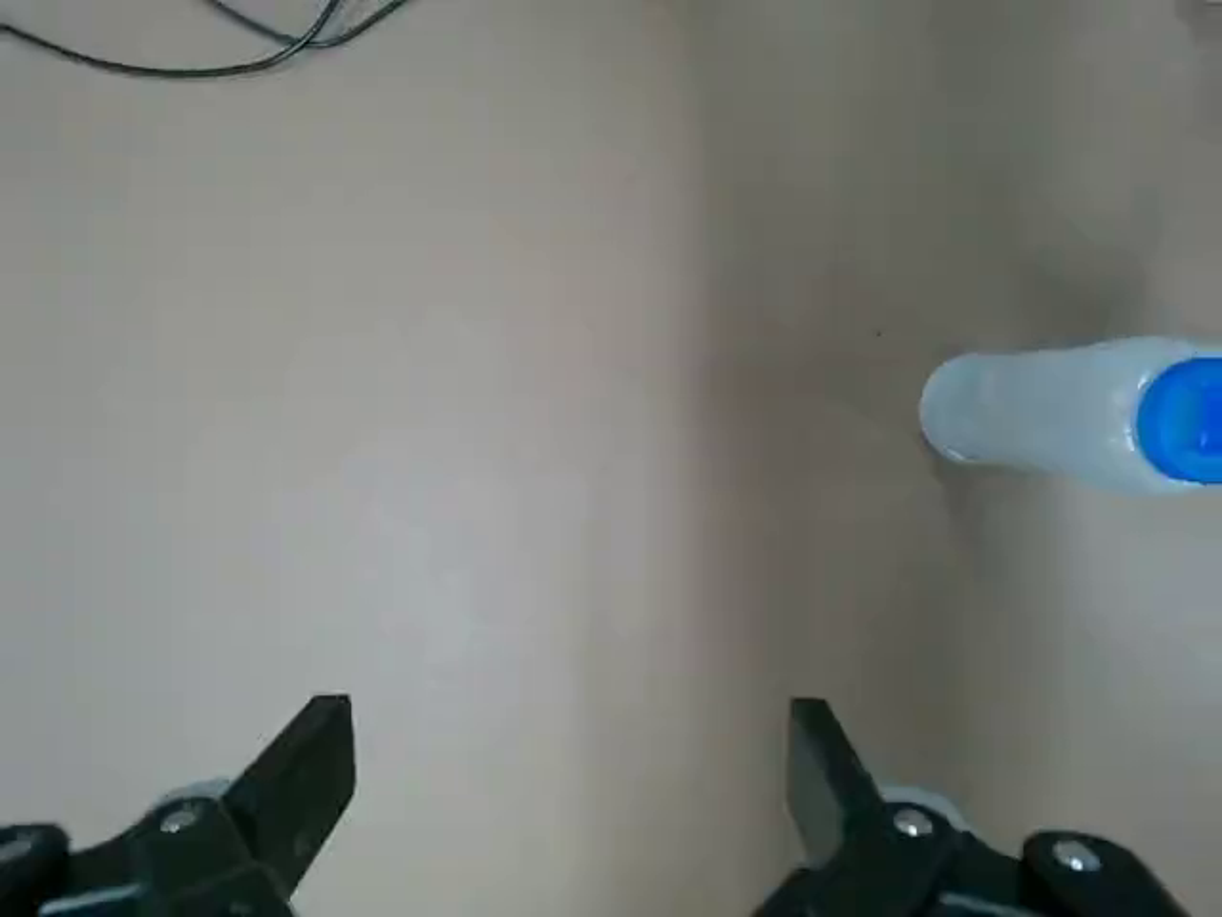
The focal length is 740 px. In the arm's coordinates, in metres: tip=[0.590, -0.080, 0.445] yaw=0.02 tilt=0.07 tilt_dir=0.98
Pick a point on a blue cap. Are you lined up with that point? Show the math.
Blue cap: pixel (1180, 402)
Going straight down, the gripper lands at: (592, 492)
Error right in the picture ≈ 0.282 m
Error up in the picture ≈ 0.067 m
Picture right, in the arm's axes = (cos(yaw), sin(yaw)) = (cos(0.02), sin(0.02)) = (1.000, 0.020)
Picture up, in the arm's axes = (-sin(yaw), cos(yaw)) = (-0.020, 1.000)
Move = error right · picture right + error up · picture up = 0.282 · (1.000, 0.020) + 0.067 · (-0.020, 1.000) = (0.281, 0.073) m
New position = tip + move = (0.590, -0.080) + (0.281, 0.073) = (0.871, -0.007) m
Distance to move = √(0.281² + 0.073²) = 0.290 m
Lined up (within 0.02 m)? 0.290 ≥ 0.02, so no
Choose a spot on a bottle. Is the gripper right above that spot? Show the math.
Bottle: pixel (1121, 415)
Going straight down, the gripper lands at: (592, 492)
Error right in the picture ≈ 0.270 m
Error up in the picture ≈ 0.062 m
Picture right, in the arm's axes = (cos(yaw), sin(yaw)) = (cos(0.02), sin(0.02)) = (1.000, 0.020)
Picture up, in the arm's axes = (-sin(yaw), cos(yaw)) = (-0.020, 1.000)
Move = error right · picture right + error up · picture up = 0.270 · (1.000, 0.020) + 0.062 · (-0.020, 1.000) = (0.269, 0.067) m
New position = tip + move = (0.590, -0.080) + (0.269, 0.067) = (0.859, -0.013) m
Distance to move = √(0.269² + 0.067²) = 0.277 m
Lined up (within 0.02 m)? 0.277 ≥ 0.02, so no
